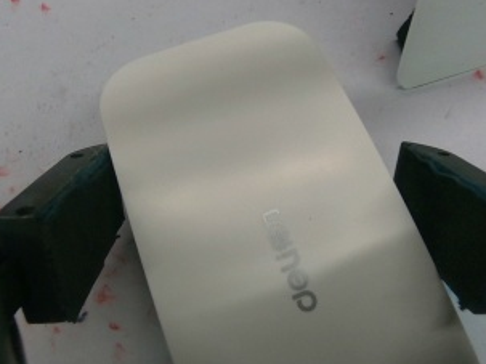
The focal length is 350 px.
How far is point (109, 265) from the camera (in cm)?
10.2
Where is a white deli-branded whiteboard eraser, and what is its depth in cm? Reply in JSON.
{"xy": [297, 291], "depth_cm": 7.1}
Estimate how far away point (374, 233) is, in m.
0.075
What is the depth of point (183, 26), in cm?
12.2
